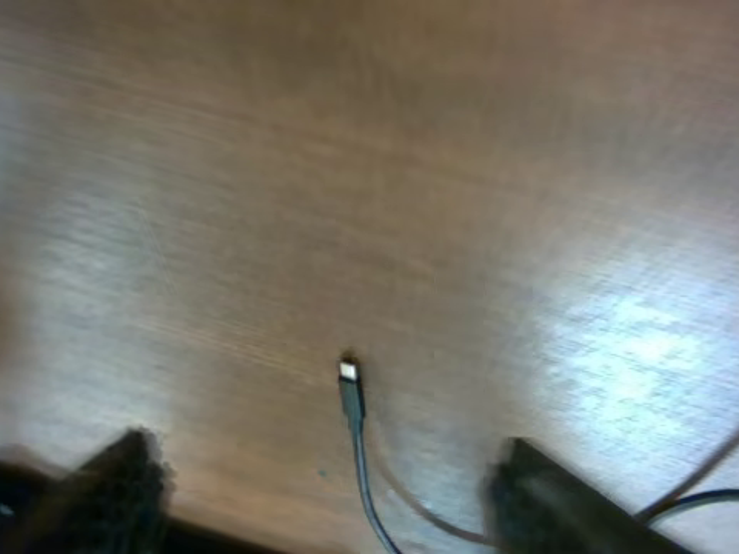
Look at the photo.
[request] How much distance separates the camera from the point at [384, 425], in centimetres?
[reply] about 22.2 centimetres
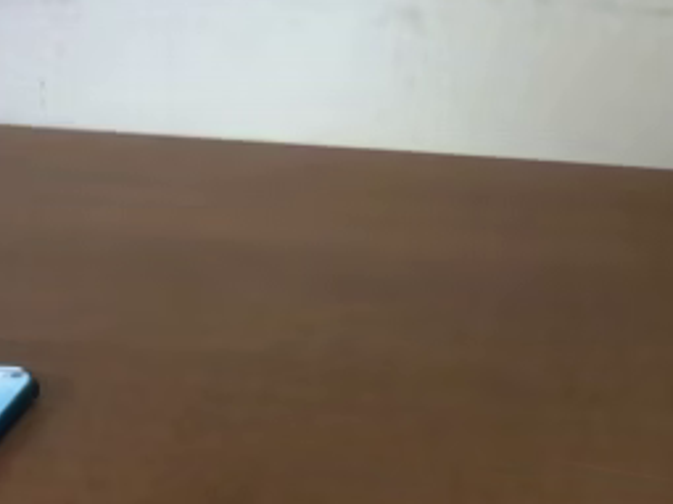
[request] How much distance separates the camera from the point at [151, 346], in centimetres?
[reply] about 43.6 centimetres
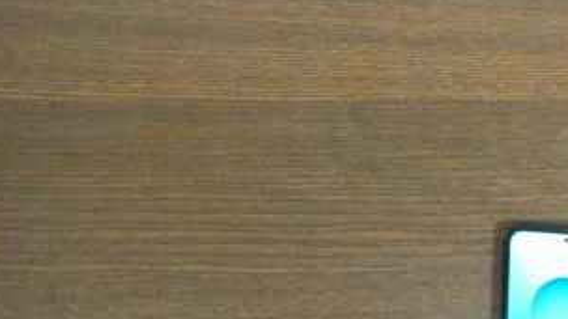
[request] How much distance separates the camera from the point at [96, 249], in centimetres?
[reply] about 36.2 centimetres
